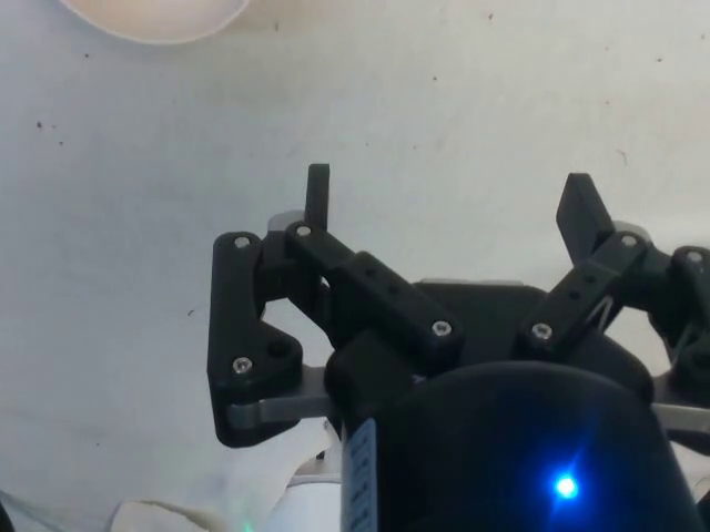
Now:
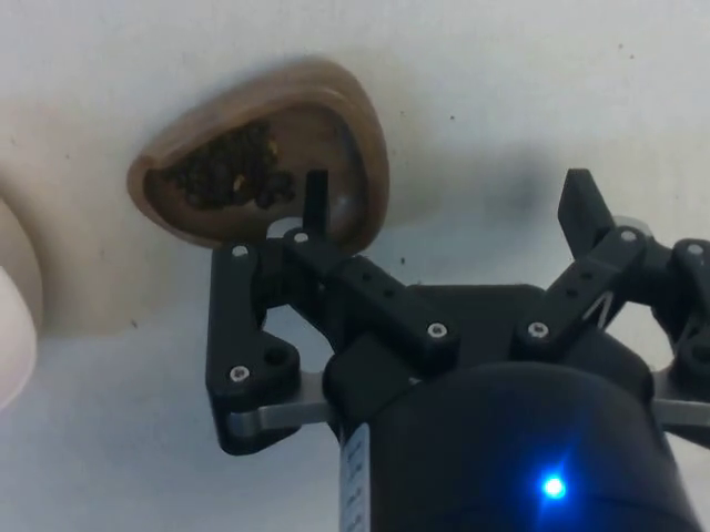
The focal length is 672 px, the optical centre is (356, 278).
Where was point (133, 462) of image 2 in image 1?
[223, 167]
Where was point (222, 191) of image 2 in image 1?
out of view
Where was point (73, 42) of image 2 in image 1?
out of view
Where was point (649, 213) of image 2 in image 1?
[660, 16]
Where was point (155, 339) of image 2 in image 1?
[287, 46]
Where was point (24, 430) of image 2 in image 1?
[149, 113]
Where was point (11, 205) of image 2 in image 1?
out of view
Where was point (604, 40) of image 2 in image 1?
out of view
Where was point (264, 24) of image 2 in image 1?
out of view
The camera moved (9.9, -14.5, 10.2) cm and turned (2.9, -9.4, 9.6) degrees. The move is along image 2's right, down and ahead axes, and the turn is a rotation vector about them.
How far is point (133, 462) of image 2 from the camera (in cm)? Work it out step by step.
Same point in image 1: (223, 167)
Lens distortion: small
Corrected for the turn = (223, 167) rotated by (-2.9, 9.4, -9.6) degrees = (322, 217)
Shift in y = 217 - 462 = -245 px
Pixels from centre = 217 - 278 = -61 px
Depth = (focal length · move down - pixels from centre · move ahead) / shift = (672 · (-14.5) - (-61) · 10.2) / (-245) = (-9744 - (-622.2)) / (-245) = -9121.8 / (-245) = 37.2 cm
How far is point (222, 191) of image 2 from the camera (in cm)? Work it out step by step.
Same point in image 1: out of view, so can't triangulate
Estimated depth ≈ 25.8 cm
